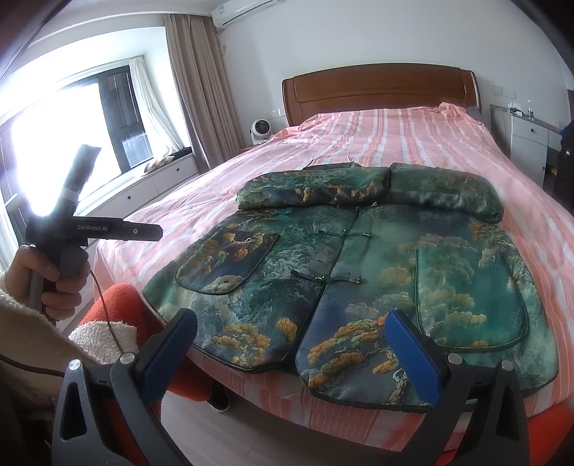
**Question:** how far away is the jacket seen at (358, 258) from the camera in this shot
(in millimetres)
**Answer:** Around 259 mm

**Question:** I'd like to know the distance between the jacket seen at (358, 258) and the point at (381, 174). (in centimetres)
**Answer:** Around 22.5 cm

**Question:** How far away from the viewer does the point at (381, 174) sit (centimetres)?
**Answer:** Around 39.0 cm

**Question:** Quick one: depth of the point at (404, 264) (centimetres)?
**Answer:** Around 23.1 cm

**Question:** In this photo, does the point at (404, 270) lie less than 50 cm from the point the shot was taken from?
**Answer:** Yes

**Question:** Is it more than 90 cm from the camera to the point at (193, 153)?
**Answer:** Yes

